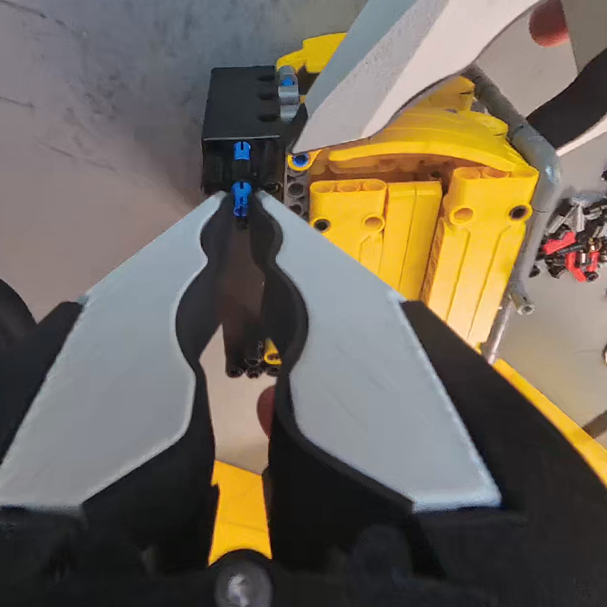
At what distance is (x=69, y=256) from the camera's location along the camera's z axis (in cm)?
25.5

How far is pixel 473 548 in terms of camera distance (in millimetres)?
65

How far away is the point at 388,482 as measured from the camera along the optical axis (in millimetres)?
70

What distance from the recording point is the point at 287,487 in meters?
0.084

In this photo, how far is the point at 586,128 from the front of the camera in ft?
0.518

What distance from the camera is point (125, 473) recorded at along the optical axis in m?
0.067

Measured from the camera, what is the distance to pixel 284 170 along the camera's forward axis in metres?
0.155

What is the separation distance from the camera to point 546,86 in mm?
238
